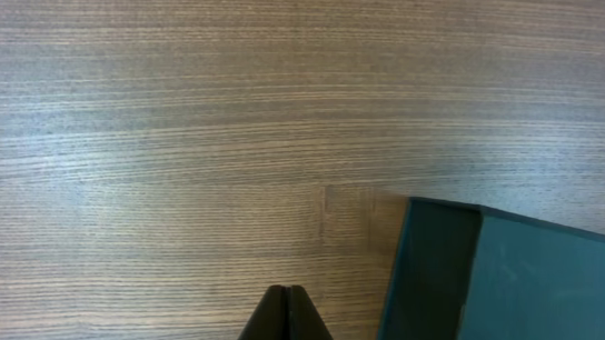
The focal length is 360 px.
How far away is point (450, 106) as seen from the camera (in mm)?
275

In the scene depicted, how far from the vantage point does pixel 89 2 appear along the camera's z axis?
23.2 cm

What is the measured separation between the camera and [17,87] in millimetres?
224

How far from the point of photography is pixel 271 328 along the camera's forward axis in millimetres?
69

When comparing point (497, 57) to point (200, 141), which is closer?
point (200, 141)

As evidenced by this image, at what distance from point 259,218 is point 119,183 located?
0.316ft

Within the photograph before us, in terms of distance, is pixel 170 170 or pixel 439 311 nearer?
pixel 439 311

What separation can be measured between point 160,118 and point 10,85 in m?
0.096

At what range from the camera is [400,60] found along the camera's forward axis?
0.268m

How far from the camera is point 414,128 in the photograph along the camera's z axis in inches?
10.65

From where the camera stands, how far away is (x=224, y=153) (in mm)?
247

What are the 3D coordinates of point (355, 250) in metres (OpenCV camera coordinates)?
(0.038, 0.059, 0.263)

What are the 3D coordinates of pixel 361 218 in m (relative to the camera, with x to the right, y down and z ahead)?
(0.043, 0.035, 0.264)

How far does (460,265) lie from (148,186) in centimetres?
19.8

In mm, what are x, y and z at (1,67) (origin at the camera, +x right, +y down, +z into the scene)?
(-193, -66, 223)

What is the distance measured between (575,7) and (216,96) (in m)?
0.290

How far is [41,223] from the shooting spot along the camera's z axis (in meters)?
0.227

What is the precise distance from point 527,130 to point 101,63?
0.316 m

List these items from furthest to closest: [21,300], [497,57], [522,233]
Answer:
[497,57] → [21,300] → [522,233]

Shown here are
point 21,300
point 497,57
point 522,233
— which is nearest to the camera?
point 522,233

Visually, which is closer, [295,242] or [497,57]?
[295,242]

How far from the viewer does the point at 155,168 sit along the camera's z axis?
0.785 feet

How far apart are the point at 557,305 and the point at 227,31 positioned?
258 mm
